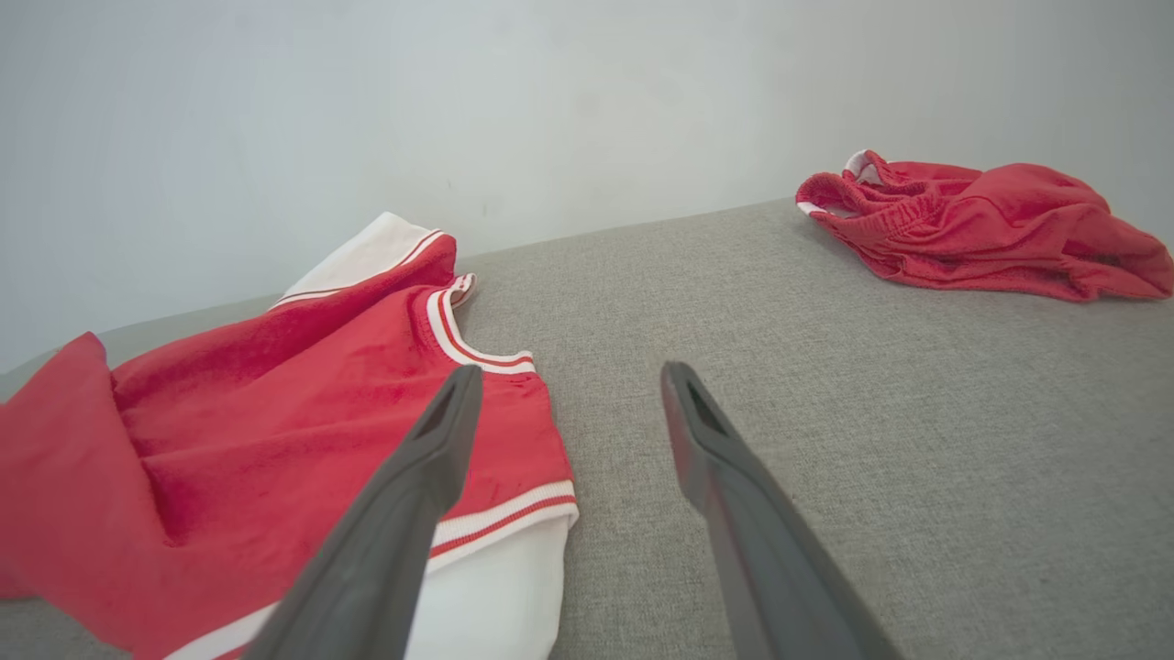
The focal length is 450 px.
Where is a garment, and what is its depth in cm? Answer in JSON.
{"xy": [1009, 227], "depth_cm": 23.3}
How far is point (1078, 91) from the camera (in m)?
0.490
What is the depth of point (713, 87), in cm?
49.8
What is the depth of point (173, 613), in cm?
15.0
